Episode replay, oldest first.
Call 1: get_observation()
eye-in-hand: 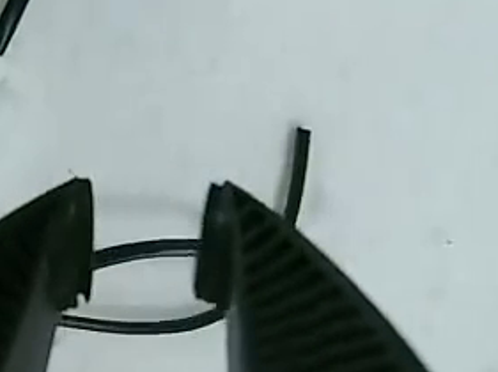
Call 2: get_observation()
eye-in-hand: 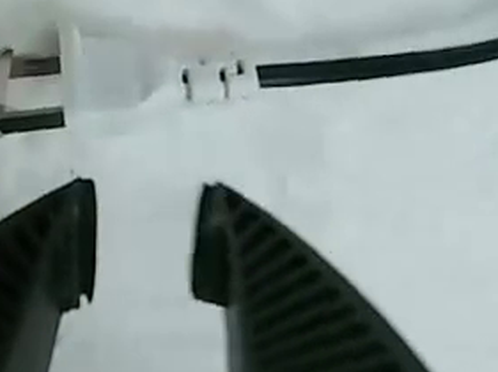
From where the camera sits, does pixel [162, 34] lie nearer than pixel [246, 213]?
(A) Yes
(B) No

(B)

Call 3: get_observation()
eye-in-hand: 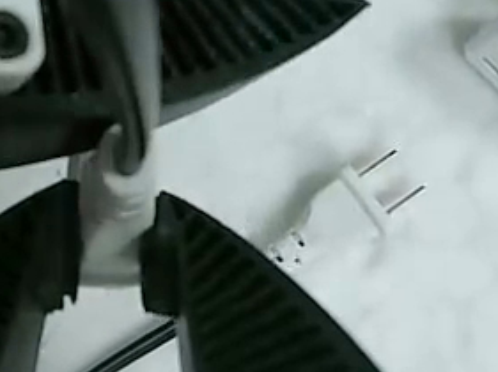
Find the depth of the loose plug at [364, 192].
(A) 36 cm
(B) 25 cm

(B)

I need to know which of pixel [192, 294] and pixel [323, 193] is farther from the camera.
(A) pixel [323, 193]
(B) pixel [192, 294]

(A)

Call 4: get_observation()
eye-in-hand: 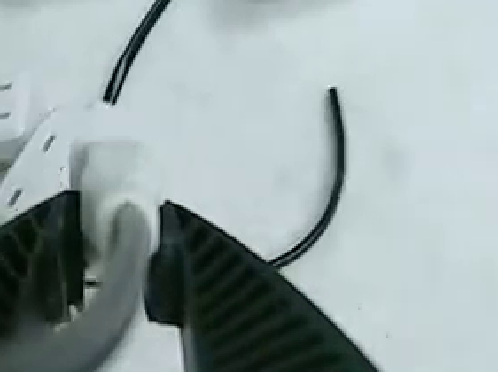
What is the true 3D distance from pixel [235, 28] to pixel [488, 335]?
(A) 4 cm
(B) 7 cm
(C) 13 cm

(C)

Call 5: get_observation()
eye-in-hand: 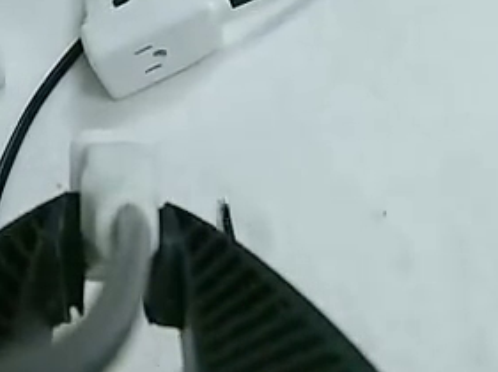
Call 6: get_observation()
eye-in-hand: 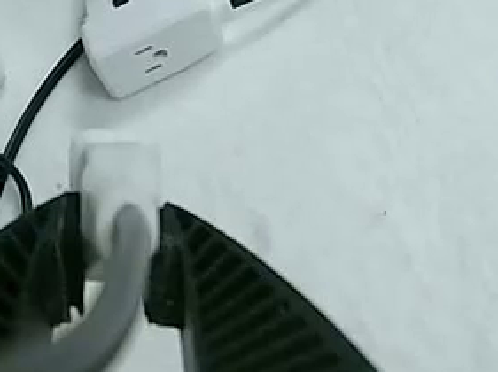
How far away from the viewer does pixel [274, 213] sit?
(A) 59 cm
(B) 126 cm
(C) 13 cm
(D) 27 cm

(D)

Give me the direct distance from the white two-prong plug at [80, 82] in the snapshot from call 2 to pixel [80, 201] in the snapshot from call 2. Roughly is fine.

4 cm.

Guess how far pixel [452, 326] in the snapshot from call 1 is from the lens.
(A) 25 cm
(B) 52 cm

(A)

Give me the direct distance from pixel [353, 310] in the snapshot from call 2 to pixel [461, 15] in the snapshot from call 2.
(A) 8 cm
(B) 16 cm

(A)

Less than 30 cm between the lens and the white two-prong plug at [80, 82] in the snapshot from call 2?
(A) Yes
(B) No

(A)

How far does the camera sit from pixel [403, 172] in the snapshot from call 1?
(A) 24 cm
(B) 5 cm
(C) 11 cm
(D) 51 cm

(A)

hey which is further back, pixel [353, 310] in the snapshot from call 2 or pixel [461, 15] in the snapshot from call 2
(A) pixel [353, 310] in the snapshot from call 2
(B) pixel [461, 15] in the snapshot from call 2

(B)

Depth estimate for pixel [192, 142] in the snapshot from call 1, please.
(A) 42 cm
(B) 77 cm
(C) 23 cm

(C)

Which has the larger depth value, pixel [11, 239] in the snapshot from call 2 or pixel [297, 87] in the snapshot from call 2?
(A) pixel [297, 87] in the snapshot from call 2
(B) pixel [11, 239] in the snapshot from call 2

(A)

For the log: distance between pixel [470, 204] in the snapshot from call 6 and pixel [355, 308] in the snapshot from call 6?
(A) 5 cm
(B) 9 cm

(A)

